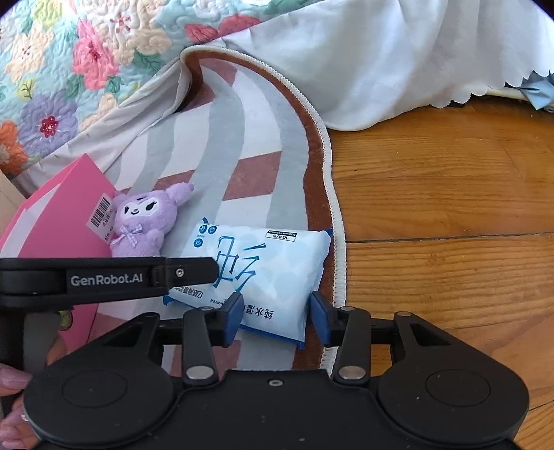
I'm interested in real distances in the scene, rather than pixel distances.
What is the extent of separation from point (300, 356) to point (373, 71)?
0.271 m

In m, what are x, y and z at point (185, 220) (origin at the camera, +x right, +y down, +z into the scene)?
(-0.094, -0.020, 0.257)

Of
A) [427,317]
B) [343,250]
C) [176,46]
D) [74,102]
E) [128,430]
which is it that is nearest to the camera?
[128,430]

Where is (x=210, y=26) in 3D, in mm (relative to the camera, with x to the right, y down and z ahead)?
(-75, -246, 214)

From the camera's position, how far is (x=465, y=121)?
22.8cm

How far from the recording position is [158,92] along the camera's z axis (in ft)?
1.144

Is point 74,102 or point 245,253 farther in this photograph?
point 74,102

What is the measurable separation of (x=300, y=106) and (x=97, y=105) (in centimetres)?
38.7

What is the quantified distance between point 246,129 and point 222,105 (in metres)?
0.073

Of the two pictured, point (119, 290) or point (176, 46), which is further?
point (176, 46)

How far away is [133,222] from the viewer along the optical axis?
22.8cm

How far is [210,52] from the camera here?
0.823ft

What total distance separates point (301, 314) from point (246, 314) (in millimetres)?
31

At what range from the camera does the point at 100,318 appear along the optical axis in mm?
217

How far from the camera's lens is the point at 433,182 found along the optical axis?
7.69 inches

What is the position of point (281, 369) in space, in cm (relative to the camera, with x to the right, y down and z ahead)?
(0.4, 8.0, 14.7)

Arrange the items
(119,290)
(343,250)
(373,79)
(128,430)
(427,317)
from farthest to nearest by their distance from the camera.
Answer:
(373,79), (343,250), (427,317), (119,290), (128,430)

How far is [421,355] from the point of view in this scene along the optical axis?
2.34 inches

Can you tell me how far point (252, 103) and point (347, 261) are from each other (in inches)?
9.62

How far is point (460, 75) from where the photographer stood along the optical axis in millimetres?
208

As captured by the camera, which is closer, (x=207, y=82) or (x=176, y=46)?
(x=176, y=46)

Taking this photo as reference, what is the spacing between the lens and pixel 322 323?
102 mm

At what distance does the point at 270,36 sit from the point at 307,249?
234 millimetres
